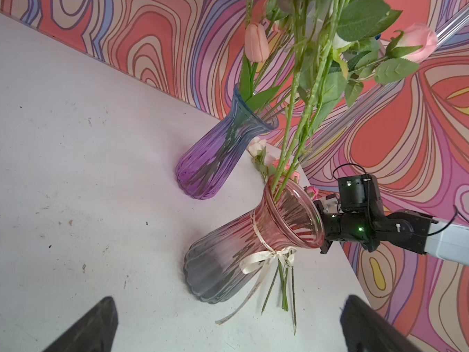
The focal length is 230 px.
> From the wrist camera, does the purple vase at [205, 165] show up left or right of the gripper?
left
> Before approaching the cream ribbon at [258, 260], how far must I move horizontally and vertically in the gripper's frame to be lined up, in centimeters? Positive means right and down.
(3.9, 12.9)
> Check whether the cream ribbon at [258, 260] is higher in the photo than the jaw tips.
yes
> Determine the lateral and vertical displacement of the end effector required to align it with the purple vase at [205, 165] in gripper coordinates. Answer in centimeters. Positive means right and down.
(-4.2, 9.3)
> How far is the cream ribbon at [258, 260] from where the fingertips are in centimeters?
20.5
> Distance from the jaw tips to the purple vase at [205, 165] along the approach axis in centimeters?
35.2
